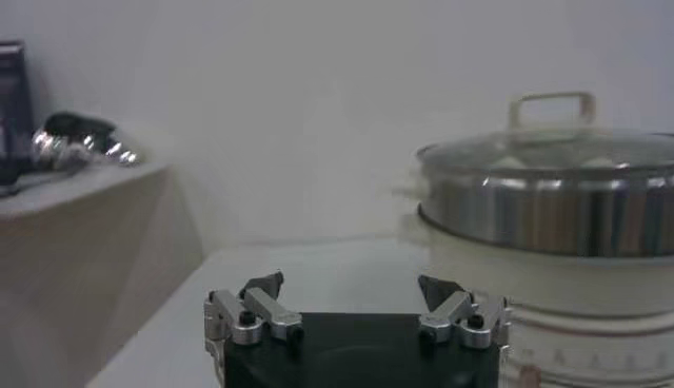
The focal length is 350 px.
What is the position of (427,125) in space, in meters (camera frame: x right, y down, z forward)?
(0.181, -0.142, 0.711)

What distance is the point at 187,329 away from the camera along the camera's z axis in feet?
1.653

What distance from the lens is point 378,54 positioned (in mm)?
682

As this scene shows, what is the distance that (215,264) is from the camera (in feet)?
2.319

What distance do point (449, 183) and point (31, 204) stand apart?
1.607ft

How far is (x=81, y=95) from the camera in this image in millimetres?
719

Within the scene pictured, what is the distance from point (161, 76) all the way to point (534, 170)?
0.711 meters

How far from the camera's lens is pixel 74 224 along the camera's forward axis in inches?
30.97

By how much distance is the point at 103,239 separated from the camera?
31.30 inches

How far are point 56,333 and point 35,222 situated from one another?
29.4cm

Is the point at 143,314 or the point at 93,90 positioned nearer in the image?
the point at 93,90

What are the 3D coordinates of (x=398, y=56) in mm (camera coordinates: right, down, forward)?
(118, -273, 681)

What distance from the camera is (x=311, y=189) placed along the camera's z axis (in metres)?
0.751

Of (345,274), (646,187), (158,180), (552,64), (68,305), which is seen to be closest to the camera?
(646,187)

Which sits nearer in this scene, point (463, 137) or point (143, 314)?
point (463, 137)

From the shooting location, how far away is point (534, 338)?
297 millimetres

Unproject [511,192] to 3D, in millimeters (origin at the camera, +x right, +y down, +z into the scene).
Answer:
(141, -3, 282)

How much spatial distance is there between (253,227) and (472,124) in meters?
0.517

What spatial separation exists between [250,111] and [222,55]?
0.120 metres

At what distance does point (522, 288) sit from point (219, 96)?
2.116 feet

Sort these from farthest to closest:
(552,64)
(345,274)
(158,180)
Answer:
(158,180) → (552,64) → (345,274)

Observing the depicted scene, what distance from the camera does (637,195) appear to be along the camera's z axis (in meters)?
0.243

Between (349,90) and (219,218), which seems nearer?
(349,90)
